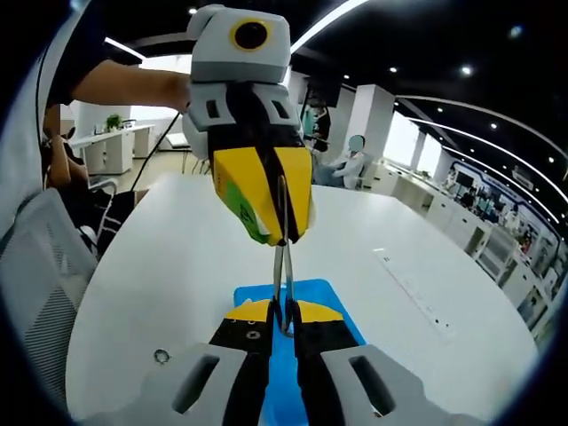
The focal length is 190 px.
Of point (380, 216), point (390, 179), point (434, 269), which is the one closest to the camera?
point (434, 269)

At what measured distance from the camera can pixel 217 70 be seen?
0.328 ft

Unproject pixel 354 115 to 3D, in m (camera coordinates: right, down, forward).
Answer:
(1.660, -2.433, 3.812)

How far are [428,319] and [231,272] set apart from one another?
1.239 ft

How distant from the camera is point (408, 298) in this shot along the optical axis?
0.290m

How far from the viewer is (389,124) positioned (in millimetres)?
3662

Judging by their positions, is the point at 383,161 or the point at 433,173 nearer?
the point at 383,161

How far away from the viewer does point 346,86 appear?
3801mm

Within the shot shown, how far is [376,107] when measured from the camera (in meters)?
3.361

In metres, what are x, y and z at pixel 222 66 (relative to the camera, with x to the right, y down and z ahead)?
(-0.046, -0.110, 0.098)

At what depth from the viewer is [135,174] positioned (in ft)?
7.420

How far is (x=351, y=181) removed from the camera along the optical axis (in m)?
2.210

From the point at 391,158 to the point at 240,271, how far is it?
5453 mm

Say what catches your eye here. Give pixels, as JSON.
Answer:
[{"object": "tweezers", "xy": [289, 267]}, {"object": "washer", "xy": [161, 357]}]

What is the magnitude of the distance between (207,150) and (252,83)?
0.247 feet

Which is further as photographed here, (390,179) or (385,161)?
(385,161)

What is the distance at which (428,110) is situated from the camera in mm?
3095

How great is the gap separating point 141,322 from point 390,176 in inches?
133.49
